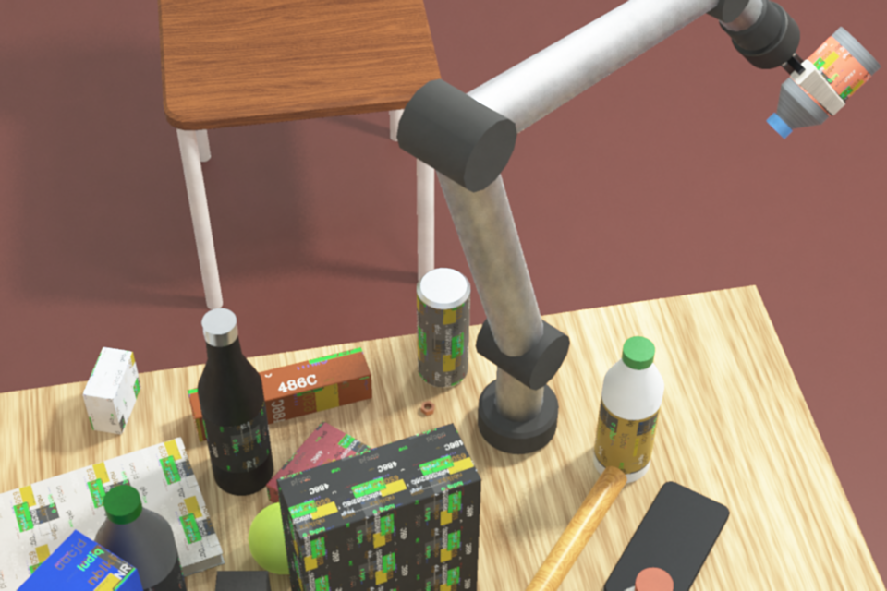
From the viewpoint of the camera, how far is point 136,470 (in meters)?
1.50

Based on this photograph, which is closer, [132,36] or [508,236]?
[508,236]

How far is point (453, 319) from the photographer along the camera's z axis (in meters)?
1.51

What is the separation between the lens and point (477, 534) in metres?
1.33

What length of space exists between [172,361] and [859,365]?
1186 millimetres

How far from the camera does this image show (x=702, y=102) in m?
3.09

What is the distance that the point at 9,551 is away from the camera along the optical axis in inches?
56.74

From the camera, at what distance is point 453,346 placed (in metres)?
1.54

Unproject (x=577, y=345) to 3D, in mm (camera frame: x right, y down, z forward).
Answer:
(142, 53, 1631)

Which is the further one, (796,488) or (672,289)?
(672,289)

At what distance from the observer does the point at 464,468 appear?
4.178 ft

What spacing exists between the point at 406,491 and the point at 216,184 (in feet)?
5.78

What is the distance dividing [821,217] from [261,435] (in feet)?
5.58

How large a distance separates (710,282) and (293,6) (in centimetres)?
89.1

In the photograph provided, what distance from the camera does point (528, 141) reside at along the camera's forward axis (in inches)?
118.64

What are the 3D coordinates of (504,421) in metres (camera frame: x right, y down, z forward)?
(0.061, 0.125, 1.522)

